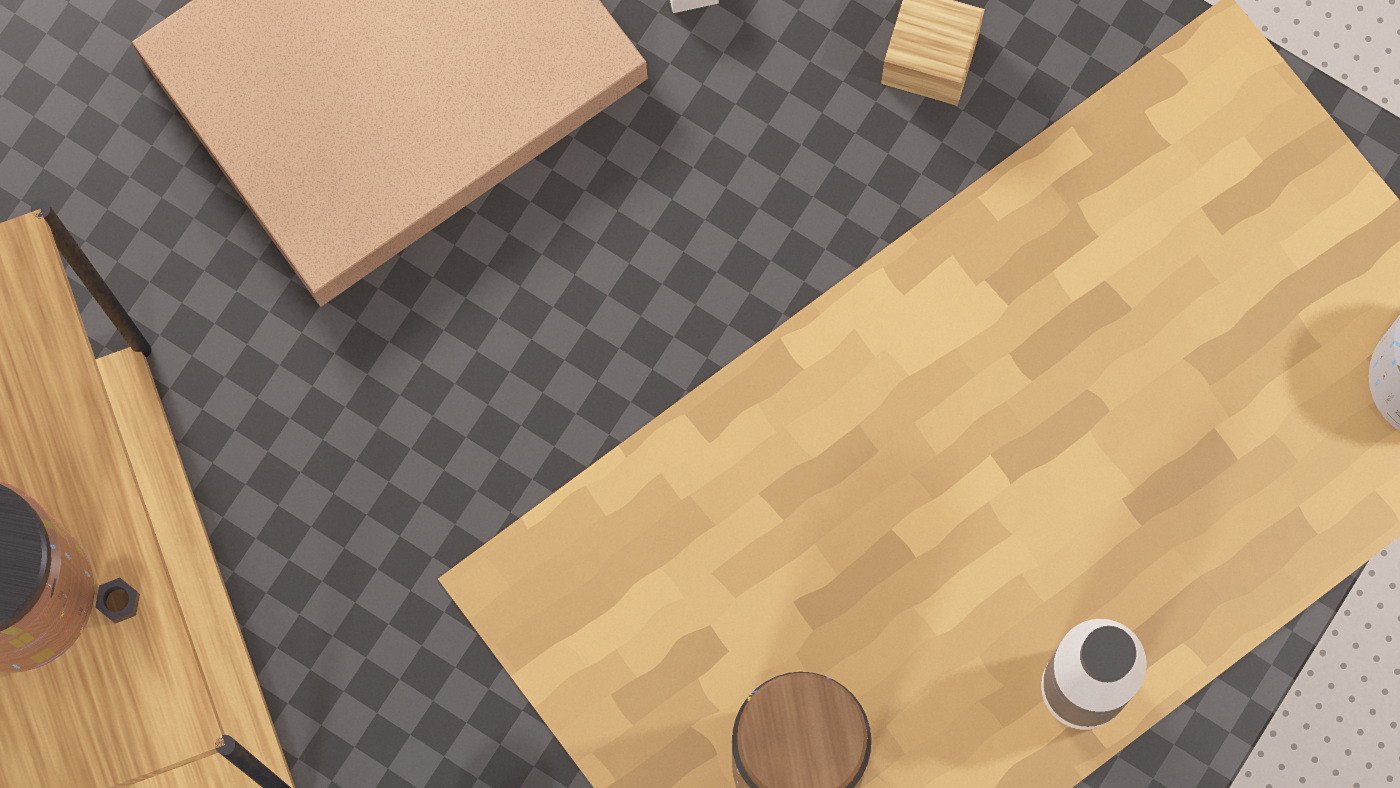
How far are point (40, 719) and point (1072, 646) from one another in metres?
0.580

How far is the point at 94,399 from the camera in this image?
184.1 cm

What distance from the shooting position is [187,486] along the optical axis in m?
2.150

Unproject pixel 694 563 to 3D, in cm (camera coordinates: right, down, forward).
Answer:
(-0.3, 10.1, 215.2)

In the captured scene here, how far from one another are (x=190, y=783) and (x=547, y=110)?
1.484ft

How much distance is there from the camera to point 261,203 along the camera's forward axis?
2165 mm

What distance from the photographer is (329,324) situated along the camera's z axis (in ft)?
7.174

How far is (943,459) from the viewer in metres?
2.164

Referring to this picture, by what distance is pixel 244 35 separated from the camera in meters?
2.187

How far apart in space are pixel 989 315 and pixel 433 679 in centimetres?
39.9

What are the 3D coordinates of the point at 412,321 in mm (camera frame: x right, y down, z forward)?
(-174, -44, 2186)

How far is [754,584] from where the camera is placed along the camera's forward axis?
2149 millimetres

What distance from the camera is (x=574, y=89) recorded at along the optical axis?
2178 millimetres

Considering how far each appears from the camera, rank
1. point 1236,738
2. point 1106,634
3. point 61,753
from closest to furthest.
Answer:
point 61,753, point 1106,634, point 1236,738

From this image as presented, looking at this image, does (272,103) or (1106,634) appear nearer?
(1106,634)

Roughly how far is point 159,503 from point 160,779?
0.164 m

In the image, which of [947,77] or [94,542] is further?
[947,77]

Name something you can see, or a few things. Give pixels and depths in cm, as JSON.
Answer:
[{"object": "bottle", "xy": [1093, 674], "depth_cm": 199.1}, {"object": "cube", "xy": [932, 48], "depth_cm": 216.8}]
